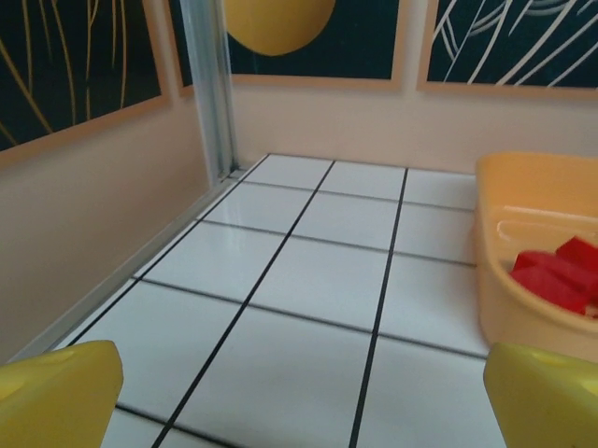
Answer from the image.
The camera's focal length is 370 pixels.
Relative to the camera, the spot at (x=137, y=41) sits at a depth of 0.380 m.
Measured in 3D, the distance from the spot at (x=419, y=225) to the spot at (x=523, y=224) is 0.100 m.
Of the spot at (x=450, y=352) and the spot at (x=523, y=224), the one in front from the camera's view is the spot at (x=450, y=352).
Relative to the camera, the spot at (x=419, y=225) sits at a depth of 0.374 m.
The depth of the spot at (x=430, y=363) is 0.235 m.
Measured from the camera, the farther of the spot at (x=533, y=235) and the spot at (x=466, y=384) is the spot at (x=533, y=235).
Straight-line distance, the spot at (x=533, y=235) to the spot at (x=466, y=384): 0.195 m.
